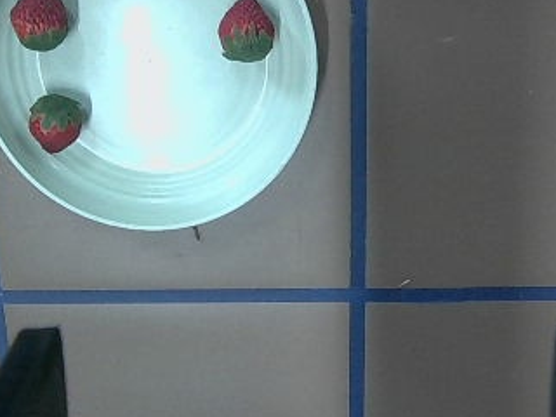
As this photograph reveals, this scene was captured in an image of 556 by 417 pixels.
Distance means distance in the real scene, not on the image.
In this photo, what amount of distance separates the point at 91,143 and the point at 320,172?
14.1 centimetres

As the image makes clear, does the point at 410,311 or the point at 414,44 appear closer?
the point at 414,44

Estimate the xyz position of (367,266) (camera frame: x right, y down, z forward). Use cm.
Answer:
(5.6, 3.6, 52.0)

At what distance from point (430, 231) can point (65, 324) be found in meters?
0.25

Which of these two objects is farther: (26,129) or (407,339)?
(407,339)

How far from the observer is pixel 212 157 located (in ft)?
1.60

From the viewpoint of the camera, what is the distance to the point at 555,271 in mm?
517

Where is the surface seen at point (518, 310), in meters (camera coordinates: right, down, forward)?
(0.152, 0.064, 0.527)

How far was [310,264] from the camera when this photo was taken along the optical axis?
521mm

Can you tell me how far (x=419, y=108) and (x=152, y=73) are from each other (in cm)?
15.9

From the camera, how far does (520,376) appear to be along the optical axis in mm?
545

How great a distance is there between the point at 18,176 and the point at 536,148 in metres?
0.32

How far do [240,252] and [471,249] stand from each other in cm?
14.4

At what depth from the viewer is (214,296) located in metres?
0.53

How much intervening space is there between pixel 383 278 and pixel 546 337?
0.11 meters

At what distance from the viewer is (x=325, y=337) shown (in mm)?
539

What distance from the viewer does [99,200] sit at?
19.24 inches

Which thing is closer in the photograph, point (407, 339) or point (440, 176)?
point (440, 176)

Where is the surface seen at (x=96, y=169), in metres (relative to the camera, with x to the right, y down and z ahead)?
(-0.110, -0.024, 0.490)

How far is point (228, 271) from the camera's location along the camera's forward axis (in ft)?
1.72

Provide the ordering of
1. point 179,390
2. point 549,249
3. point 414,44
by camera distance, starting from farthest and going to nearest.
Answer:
point 179,390 > point 549,249 > point 414,44

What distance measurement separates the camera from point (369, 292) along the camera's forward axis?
0.53 m

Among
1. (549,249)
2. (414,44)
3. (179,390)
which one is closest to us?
(414,44)
